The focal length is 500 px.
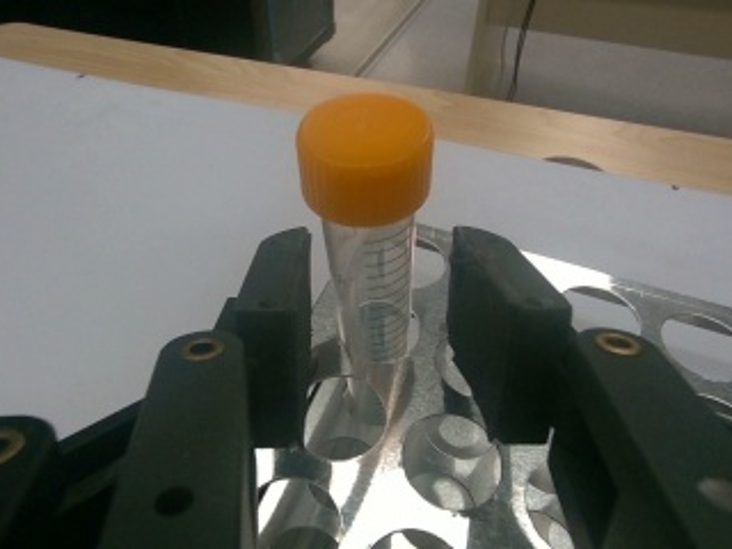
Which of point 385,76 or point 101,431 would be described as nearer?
point 101,431

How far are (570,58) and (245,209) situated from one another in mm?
2064

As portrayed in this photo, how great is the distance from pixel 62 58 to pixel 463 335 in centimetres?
47.5

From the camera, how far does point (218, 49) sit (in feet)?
4.503

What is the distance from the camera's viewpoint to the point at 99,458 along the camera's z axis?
0.216ft

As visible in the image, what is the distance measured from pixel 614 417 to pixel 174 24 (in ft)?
4.853

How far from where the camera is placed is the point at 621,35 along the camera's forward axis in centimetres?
122.0

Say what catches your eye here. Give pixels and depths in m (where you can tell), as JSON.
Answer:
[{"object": "metal rack", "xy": [664, 344]}, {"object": "orange-capped tube", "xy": [371, 243], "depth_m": 0.070}]

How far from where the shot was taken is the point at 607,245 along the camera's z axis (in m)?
0.242

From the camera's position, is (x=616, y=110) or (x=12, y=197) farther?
(x=616, y=110)

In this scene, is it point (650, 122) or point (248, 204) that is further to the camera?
point (650, 122)

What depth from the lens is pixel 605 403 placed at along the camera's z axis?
64 mm

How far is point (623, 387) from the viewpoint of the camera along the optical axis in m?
0.065

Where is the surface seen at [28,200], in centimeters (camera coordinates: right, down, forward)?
(-18.2, -4.0, 25.8)

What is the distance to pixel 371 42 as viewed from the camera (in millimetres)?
2059

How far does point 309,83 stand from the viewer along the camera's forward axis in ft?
1.286

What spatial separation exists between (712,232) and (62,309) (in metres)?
0.306

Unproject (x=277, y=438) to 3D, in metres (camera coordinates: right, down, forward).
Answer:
(-0.015, 0.027, 0.082)
